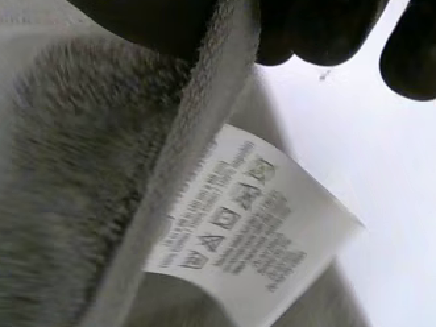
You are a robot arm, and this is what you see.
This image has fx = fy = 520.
What is the distance between the camera and the surface at (x=368, y=81)? Roughly is fine. -> Approximately 47 cm.
distance from the surface at (x=397, y=226) to the surface at (x=368, y=81)? Roughly is fine. -> Approximately 14 cm.
If I'm looking through this camera, how far away is the surface at (x=402, y=214)? Roughly is fine. -> Approximately 41 cm.
Need depth of the surface at (x=421, y=273) from the camera. Roughly is fine. -> Approximately 39 cm.
Give me the range from the camera to the surface at (x=397, y=226). Roughly is fine. -> Approximately 40 cm.
Is the camera more than 80 cm away from the surface at (x=347, y=194)? Answer yes or no. -> No.
